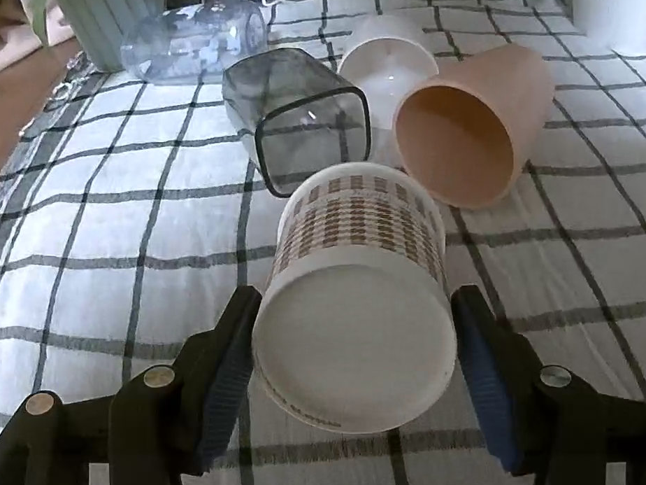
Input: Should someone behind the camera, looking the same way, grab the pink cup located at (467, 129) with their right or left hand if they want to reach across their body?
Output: left
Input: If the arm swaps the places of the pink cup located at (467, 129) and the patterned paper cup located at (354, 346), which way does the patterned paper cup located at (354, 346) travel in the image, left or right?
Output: right
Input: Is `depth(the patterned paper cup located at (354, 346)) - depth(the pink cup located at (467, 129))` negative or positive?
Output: negative
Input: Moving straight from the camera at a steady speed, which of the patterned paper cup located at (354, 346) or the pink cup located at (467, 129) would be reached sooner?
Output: the patterned paper cup
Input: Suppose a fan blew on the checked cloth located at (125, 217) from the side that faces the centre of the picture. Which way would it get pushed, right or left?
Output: left
